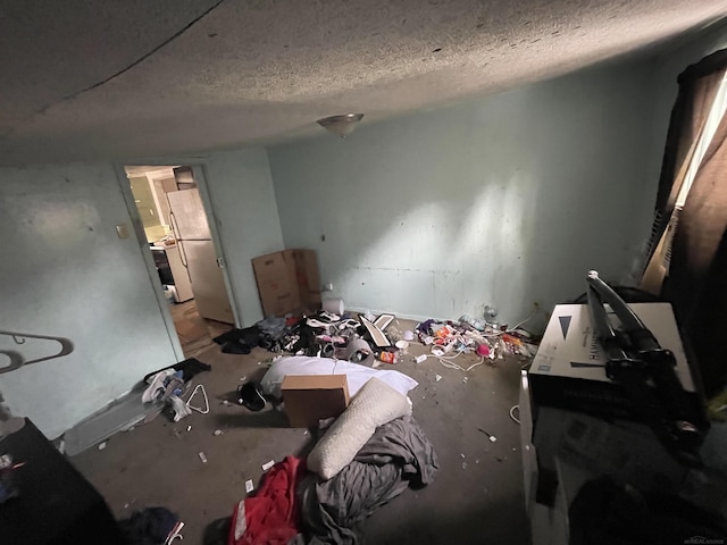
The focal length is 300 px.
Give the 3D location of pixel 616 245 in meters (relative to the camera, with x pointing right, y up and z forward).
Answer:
(1.97, 0.21, 2.34)

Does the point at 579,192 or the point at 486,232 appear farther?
the point at 486,232

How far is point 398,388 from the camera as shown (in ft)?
7.46

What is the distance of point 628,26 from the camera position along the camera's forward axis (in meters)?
1.05

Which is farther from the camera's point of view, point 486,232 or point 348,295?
point 348,295

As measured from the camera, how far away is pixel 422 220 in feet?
10.0

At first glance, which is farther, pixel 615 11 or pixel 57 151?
pixel 57 151

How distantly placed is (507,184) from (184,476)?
10.5 ft

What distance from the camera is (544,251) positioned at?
2604mm

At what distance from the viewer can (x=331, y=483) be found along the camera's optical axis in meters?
1.53

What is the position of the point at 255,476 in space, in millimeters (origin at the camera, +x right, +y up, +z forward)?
(-654, -1230, 1812)

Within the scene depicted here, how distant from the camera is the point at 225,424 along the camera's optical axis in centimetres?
226

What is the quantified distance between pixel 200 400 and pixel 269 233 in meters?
2.08

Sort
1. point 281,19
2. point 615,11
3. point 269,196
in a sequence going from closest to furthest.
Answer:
1. point 281,19
2. point 615,11
3. point 269,196

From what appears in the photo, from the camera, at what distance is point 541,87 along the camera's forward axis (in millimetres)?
2291

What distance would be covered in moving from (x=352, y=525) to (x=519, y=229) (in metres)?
2.46

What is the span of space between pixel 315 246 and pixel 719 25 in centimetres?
342

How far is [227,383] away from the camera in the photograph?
2.74 meters

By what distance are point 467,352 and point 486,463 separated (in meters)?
1.16

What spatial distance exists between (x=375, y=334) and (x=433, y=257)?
0.99m

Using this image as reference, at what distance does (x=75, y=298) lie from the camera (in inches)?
92.4

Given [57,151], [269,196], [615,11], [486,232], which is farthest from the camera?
[269,196]

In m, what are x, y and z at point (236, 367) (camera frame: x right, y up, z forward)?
(-1.25, -0.94, 2.97)
